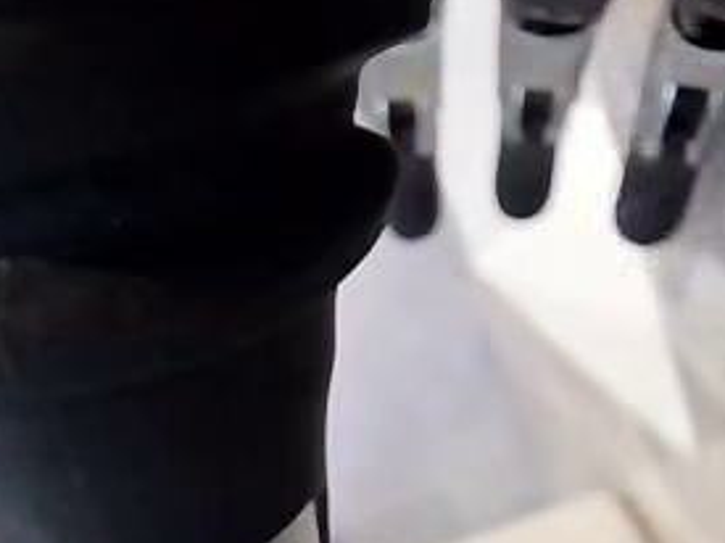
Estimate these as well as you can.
Q1. The spot at pixel <684, 93> — depth, in m?
A1. 0.107 m

Q2. Please tell me the depth of the spot at pixel <75, 425> as seen from the camera. In m, please.
A2. 0.060 m

Q3. Tell me how far it is between the spot at pixel <684, 93> and the spot at pixel <230, 293>. In m, please.
A3. 0.078 m

Q4. How much distance separates the camera from the spot at pixel <90, 504>, in m?
A4. 0.064 m

Q5. Guess how far the spot at pixel <85, 383> is from the lens. In m, please.
A5. 0.057 m

Q6. depth of the spot at pixel <80, 452>
In m, please.
A6. 0.062 m

